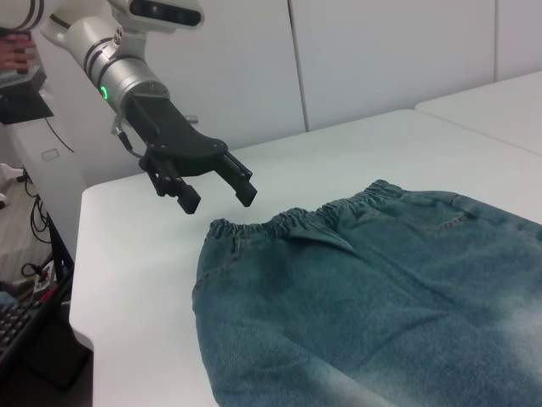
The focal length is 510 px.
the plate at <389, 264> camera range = Plate not found
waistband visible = Y
